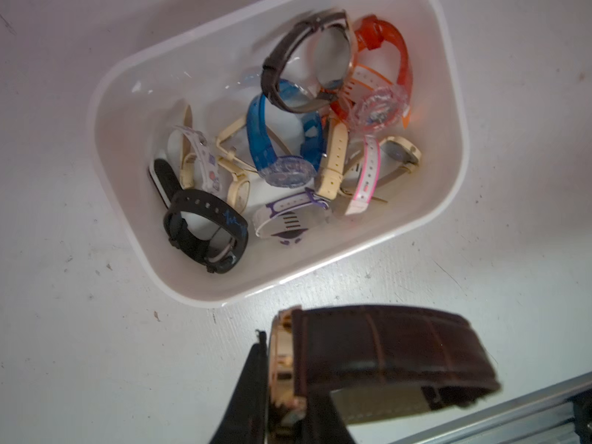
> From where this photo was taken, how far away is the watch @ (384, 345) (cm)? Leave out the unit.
7.0
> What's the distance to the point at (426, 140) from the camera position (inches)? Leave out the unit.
8.3
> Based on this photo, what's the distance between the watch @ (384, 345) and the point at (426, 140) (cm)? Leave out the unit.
18.7
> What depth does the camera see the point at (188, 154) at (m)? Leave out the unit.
0.203
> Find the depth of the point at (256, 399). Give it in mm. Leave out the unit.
66
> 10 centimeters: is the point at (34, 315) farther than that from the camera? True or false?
True.
